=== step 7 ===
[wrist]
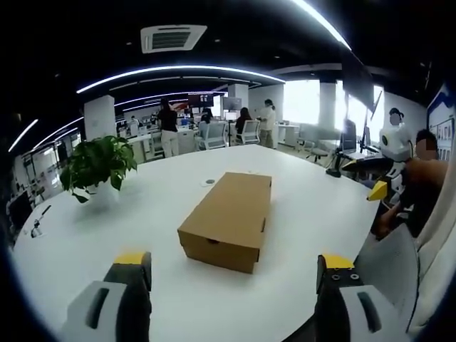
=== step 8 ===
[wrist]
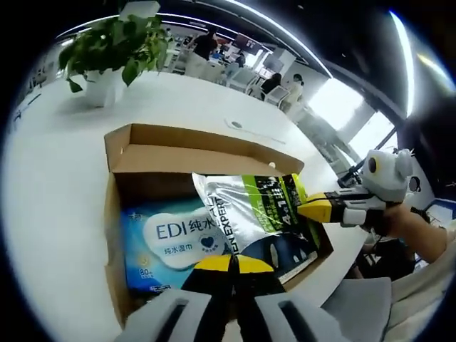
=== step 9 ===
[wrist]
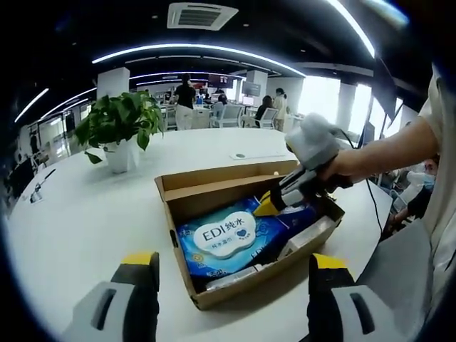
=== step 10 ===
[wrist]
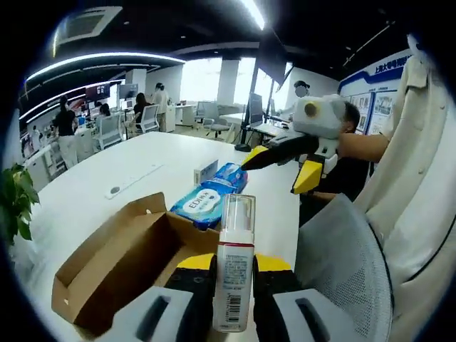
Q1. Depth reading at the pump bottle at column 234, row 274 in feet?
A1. around 0.3 feet

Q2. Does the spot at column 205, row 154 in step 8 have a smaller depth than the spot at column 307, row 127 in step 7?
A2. yes

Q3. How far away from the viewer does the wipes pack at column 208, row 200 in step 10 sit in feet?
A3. around 1.2 feet

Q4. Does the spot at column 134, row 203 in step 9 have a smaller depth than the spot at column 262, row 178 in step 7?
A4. yes

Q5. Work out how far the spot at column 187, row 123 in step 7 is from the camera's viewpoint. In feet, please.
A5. around 15.9 feet

